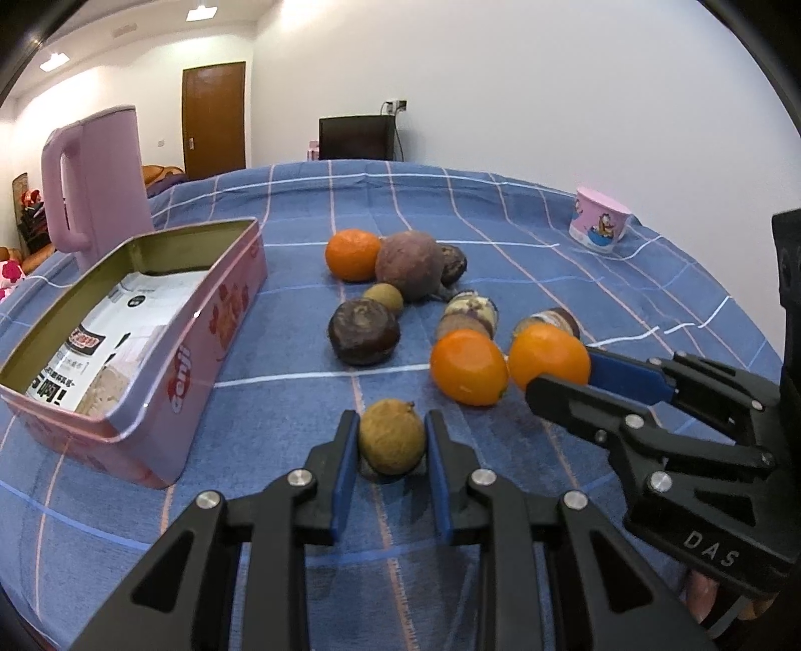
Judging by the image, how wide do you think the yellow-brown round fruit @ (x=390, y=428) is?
0.024 m.
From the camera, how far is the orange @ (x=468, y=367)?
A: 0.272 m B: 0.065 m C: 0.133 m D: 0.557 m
C: 0.133 m
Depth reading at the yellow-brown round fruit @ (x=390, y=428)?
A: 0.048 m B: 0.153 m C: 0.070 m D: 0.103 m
D: 0.103 m
